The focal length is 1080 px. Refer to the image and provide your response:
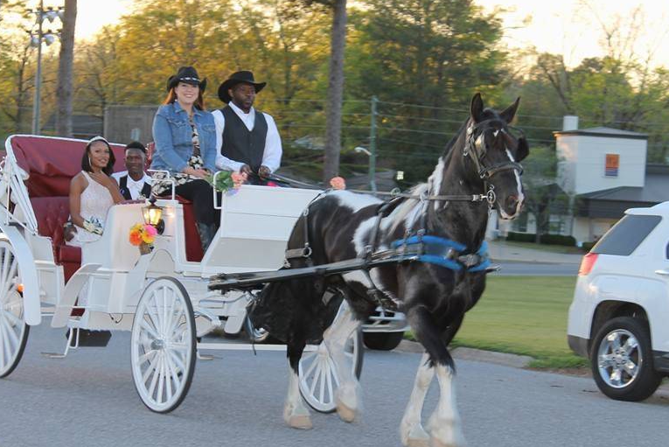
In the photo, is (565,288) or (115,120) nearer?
(565,288)

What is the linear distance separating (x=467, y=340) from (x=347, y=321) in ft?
21.2

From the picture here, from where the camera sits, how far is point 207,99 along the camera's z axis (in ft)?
198

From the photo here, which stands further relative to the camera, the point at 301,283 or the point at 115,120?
the point at 115,120

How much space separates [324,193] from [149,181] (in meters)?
2.95

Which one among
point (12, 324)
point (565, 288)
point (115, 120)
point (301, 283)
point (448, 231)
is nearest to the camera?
point (448, 231)

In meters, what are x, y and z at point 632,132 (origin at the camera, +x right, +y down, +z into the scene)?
(20.56, -6.28, 75.15)

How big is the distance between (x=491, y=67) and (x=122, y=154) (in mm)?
56483

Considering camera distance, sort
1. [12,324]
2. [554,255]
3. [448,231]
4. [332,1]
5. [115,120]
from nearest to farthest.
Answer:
[448,231] → [12,324] → [332,1] → [115,120] → [554,255]

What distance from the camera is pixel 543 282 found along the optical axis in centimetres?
3213

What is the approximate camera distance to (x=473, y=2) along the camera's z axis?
65756 millimetres

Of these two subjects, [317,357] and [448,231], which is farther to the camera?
[317,357]

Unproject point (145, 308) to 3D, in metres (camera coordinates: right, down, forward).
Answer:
(-1.49, 0.67, 8.51)

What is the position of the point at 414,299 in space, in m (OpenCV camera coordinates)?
(0.52, 0.49, 6.98)

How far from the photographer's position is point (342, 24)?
22.1 metres

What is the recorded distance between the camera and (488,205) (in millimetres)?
6889

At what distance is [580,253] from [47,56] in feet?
120

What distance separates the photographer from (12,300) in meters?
9.92

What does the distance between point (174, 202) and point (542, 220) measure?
63.6 meters

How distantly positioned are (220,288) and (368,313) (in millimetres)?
1219

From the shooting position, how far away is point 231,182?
845 cm

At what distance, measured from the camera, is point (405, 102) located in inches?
2615

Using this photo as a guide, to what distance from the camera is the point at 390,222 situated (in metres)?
7.56
